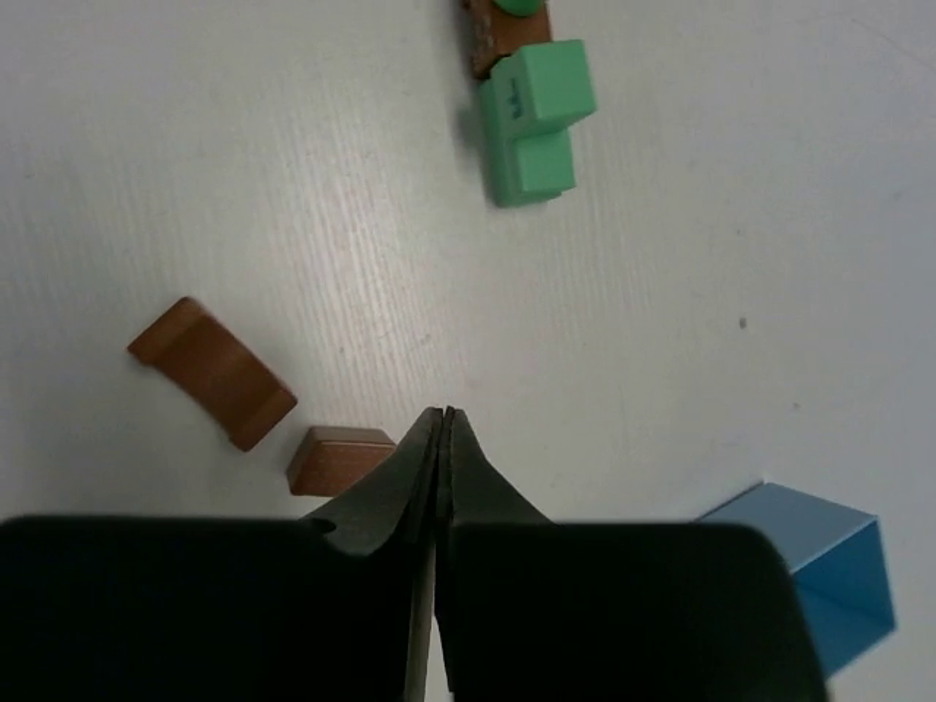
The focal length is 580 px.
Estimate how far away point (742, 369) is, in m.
0.354
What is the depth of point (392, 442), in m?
0.255
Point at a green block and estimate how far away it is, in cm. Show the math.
Location: (544, 91)
Edges: (496, 97), (590, 78)
Size in pixels = sqrt((590 - 496)**2 + (97 - 78)**2) = 96 px
True size ~ 4.0 cm
Distance from the camera = focal length * true size / size in pixels = 580 * 4.0 / 96 = 24.2 cm
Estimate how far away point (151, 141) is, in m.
0.229
